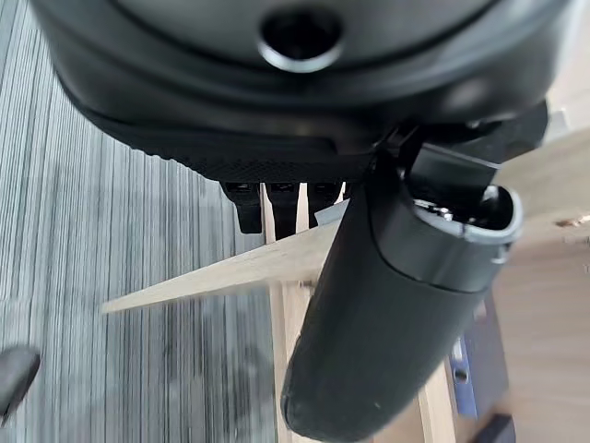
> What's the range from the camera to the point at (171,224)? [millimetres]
Around 725 millimetres.
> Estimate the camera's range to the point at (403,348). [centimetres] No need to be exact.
Around 7 centimetres.
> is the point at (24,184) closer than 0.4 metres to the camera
No.
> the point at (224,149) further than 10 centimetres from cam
No.
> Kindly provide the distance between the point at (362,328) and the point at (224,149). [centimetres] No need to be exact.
Around 5 centimetres.
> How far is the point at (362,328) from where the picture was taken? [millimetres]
Around 67 millimetres.
